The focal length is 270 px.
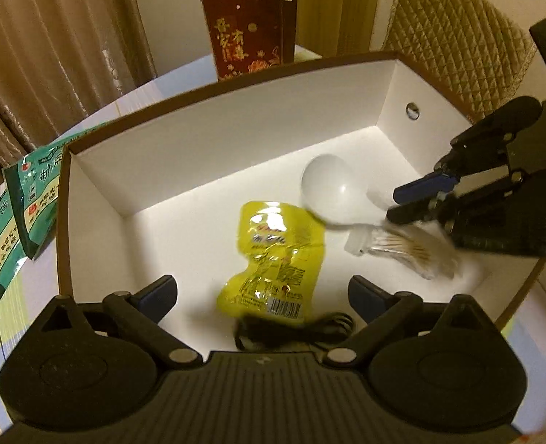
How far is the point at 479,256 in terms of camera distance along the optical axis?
0.232 metres

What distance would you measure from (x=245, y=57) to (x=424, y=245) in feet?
1.045

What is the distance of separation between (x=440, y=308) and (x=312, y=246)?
156mm

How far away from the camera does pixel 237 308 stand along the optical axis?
20.9cm

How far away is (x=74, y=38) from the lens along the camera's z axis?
2.234 ft

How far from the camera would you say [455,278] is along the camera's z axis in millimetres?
225

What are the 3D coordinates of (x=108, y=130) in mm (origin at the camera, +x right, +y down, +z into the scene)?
(-127, -71, 173)

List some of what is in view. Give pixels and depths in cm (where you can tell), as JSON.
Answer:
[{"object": "white cardboard box", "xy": [232, 134], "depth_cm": 23.7}, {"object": "green sachets", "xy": [17, 195]}, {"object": "coiled black cable", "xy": [294, 332]}]

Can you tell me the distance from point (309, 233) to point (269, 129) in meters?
0.107

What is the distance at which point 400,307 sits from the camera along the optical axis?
0.279 feet

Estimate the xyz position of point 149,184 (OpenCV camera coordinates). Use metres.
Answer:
(-0.119, -0.036, 0.240)

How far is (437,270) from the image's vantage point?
0.744 ft

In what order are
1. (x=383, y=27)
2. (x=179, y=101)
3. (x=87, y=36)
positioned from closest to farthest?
(x=179, y=101) → (x=383, y=27) → (x=87, y=36)

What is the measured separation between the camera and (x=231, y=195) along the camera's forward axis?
0.899 feet

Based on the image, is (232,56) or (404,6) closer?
(232,56)

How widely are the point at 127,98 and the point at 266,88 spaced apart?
30.5cm

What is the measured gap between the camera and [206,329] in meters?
0.211
